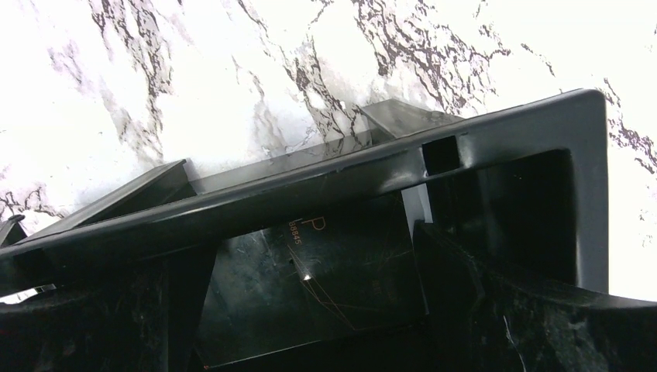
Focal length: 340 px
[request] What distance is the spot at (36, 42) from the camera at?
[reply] ~12.9 cm.
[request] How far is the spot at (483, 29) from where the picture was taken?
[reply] ~13.3 cm.
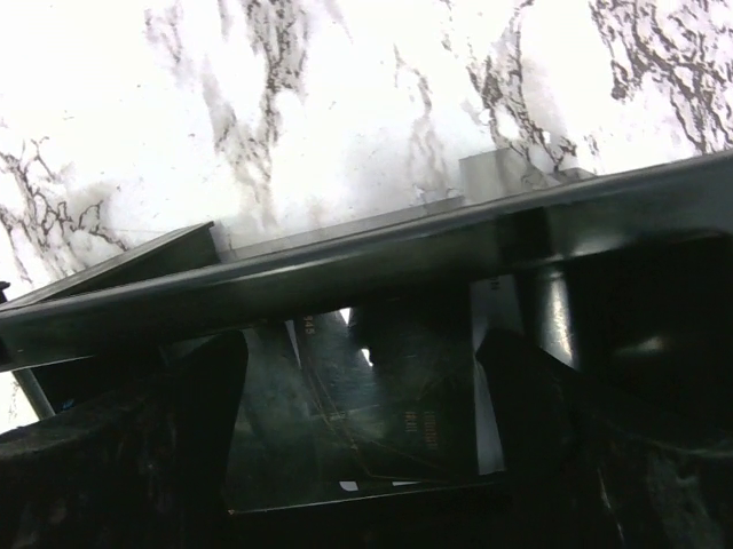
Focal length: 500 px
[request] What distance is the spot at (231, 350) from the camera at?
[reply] ~13.4 cm.
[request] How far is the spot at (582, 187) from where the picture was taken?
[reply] ~6.4 cm.
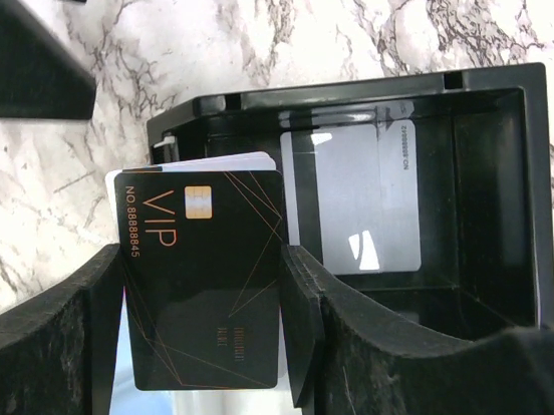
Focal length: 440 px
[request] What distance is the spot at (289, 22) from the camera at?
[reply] ~25.9 cm.
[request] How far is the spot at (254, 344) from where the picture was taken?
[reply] ~15.5 cm.
